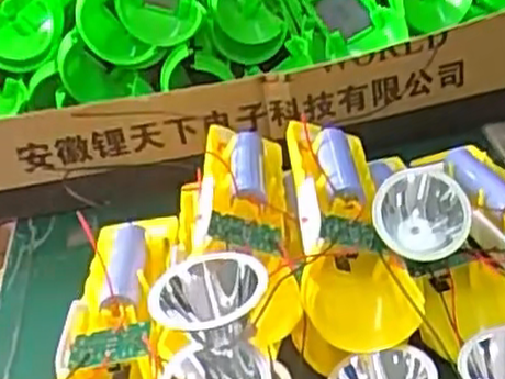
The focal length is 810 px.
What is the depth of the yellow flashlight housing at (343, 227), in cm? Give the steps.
Endpoints: (291, 121), (381, 349)
Actual size ≈ 11.9 cm
Size in pixels = √((381 - 291)² + (349 - 121)²) = 245 px
Depth = focal length · actual size / size in pixels = 810 · 11.9 / 245 = 39.3 cm
